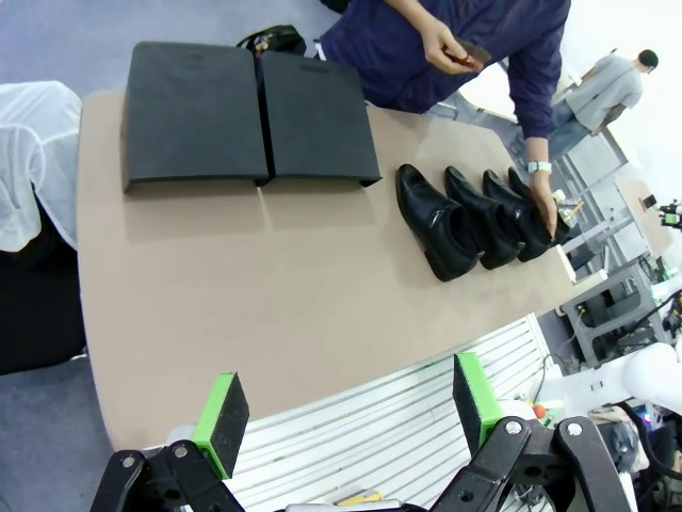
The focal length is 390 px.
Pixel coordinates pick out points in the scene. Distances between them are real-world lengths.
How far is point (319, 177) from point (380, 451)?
1.714ft

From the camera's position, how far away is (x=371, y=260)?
0.692 m

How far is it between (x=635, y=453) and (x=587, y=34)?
12.383 ft

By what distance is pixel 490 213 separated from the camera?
2.643 feet

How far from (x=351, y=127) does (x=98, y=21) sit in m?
2.152

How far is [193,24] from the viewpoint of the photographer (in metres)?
2.015

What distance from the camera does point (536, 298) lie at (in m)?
0.909

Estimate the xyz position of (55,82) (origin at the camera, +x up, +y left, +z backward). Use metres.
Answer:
(0.410, 0.656, -0.636)

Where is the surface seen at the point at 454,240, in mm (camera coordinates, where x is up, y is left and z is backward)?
(42, -210, -715)

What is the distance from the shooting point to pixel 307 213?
66.5cm

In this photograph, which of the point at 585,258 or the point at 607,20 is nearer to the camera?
the point at 585,258

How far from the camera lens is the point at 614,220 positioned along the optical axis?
2043mm

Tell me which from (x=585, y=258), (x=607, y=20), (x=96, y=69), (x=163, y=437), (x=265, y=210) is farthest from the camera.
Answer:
(x=607, y=20)

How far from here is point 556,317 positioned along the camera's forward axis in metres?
2.489

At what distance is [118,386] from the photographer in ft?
1.345

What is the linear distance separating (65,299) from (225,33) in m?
2.034

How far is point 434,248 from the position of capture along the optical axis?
728mm

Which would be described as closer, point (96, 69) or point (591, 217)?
point (96, 69)

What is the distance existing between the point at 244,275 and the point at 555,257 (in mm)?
931

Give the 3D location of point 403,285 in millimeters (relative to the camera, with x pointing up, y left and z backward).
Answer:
(-41, -109, -705)

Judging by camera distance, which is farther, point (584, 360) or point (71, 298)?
point (584, 360)

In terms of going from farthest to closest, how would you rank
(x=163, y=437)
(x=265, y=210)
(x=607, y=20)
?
(x=607, y=20) → (x=265, y=210) → (x=163, y=437)

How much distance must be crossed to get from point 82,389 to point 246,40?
1850mm
